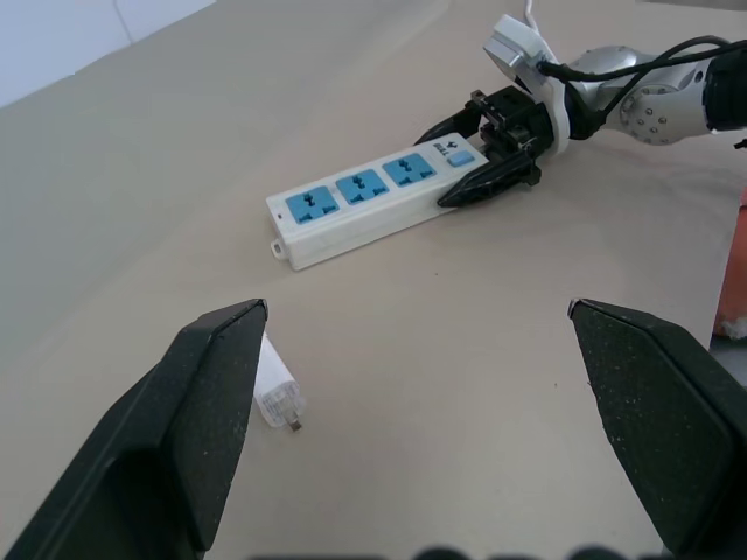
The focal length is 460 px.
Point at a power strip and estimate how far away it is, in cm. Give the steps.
Pixel: (369, 201)
Opposite edges: (279, 235), (486, 162)
Size in the image = √((486 − 279)² + (235 − 162)²) = 219 px
Physical size ≈ 16.5 cm
Distance = focal length × physical size / size in the image = 460 × 16.5 / 219 = 34.7 cm
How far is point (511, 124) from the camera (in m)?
0.349
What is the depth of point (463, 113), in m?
0.385
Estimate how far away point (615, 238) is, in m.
0.335
